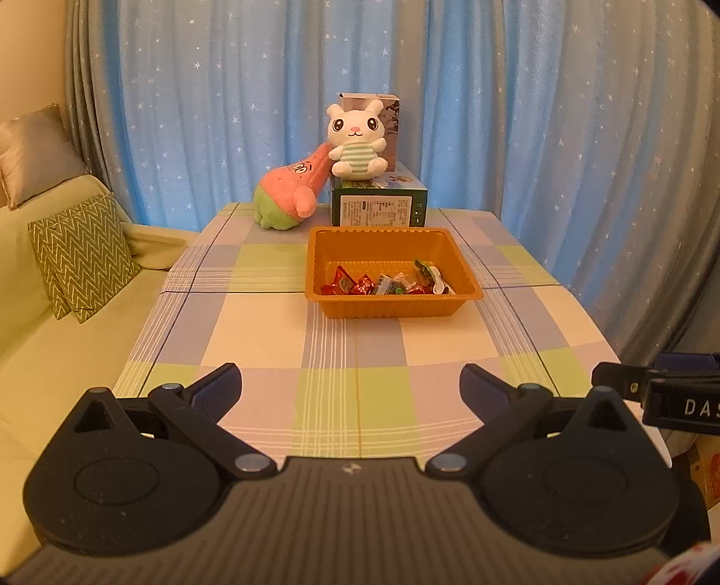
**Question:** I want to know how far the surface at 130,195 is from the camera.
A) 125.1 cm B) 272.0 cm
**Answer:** A

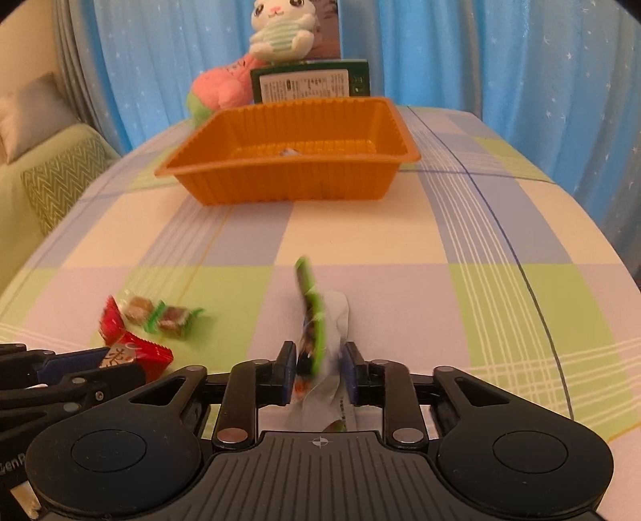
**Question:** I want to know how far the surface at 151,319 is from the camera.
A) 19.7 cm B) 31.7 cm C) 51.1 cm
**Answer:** A

